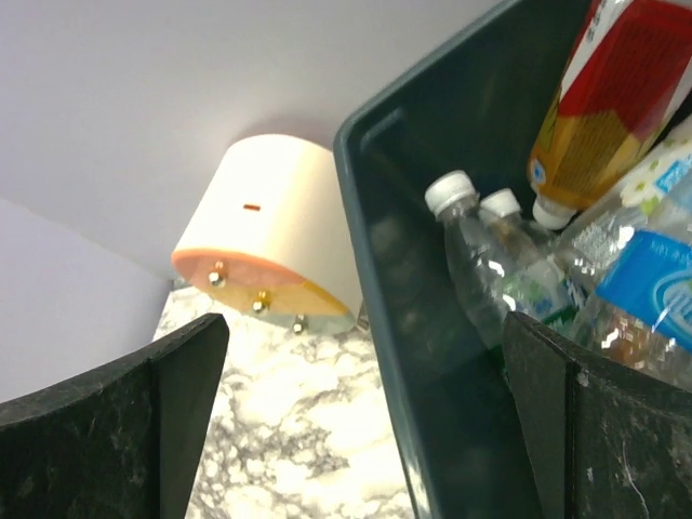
> Can you measure the spot at 194,298 to the plastic bottles at 667,292?
A) 1671mm
B) 3070mm
C) 909mm
C
> depth from camera for the plastic bottles at 667,292
A) 106mm
B) 57mm
C) 197mm
D) 364mm
C
> the spot at 183,44 or the spot at 78,234 nearer to camera
A) the spot at 183,44
B) the spot at 78,234
A
> Determine whether the spot at 281,256 is positioned at a distance of less than 900mm from the camera.
A) No
B) Yes
B
> What depth would a depth sensor at the camera report for the spot at 171,173?
A) 1162mm
B) 738mm
B
> Could you estimate how far the spot at 656,348 is from the camera?
A) 197mm
B) 109mm
A
> Farther one, the spot at 194,298 or the spot at 239,495?
A) the spot at 194,298
B) the spot at 239,495
A
